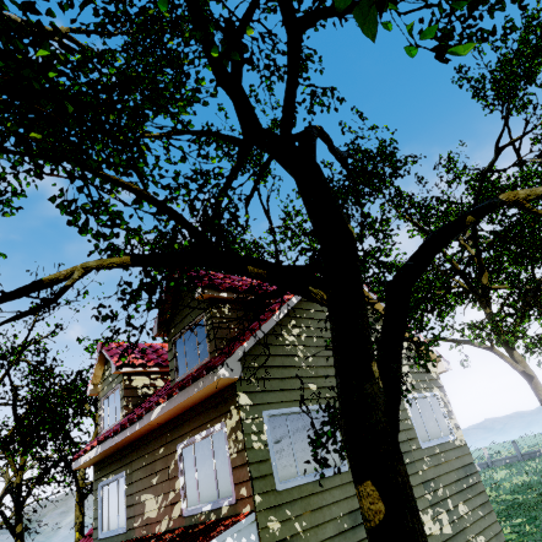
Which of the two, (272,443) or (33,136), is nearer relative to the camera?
(33,136)

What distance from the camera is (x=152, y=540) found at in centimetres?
839

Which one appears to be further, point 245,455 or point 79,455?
point 79,455

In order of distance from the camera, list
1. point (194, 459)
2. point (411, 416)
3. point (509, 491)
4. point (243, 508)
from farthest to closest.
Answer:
point (509, 491)
point (411, 416)
point (194, 459)
point (243, 508)

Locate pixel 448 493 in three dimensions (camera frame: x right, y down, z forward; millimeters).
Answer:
(4629, 5778, 9910)

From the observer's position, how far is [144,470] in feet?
33.2

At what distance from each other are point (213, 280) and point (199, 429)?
3.32 m

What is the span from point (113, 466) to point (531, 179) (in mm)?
25401

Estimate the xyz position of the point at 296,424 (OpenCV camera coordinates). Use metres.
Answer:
(0.56, 3.19, 8.17)

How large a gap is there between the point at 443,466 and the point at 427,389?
2177 mm

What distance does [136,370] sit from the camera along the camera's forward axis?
12292mm

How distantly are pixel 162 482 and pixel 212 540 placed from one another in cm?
367

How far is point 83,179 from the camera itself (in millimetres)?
8450

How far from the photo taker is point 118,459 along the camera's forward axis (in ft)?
37.6

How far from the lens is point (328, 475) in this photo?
26.1 ft

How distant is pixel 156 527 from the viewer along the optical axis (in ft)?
30.2

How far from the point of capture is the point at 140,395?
39.8 feet

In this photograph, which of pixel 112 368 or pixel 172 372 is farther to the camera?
pixel 112 368

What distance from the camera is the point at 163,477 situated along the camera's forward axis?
9.29 meters

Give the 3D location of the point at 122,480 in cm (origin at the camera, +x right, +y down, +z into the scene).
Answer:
(-399, 568, 1117)

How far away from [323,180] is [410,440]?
28.4 ft

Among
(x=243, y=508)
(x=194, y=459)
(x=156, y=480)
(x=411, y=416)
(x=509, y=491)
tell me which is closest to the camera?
(x=243, y=508)

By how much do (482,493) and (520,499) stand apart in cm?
1591
